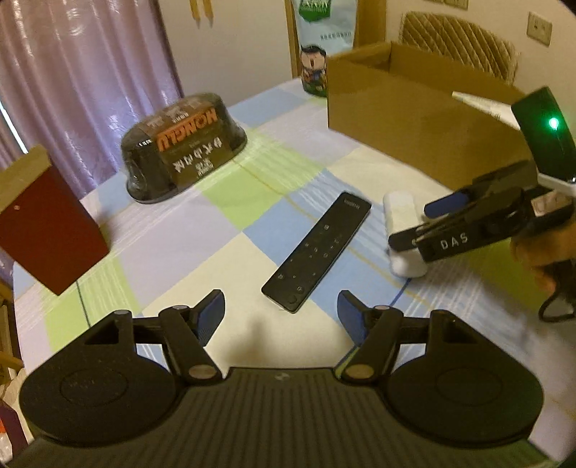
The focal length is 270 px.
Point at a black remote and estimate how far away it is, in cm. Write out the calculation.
Position in the image: (319, 250)
Endpoints: (303, 238), (334, 262)
Size in the image = √((334 - 303)² + (262 - 238)²) = 39 px
Real size ≈ 4.0 cm
Distance = focal length · real size / size in the image = 270 · 4.0 / 39 = 27.7 cm
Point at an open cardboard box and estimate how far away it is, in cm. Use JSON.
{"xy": [425, 119], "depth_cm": 27.8}
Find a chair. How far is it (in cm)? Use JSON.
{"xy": [460, 39], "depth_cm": 52.9}
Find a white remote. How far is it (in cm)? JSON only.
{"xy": [401, 211], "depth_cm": 28.1}
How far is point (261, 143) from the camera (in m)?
0.41
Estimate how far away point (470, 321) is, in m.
0.20
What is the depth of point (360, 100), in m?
0.34
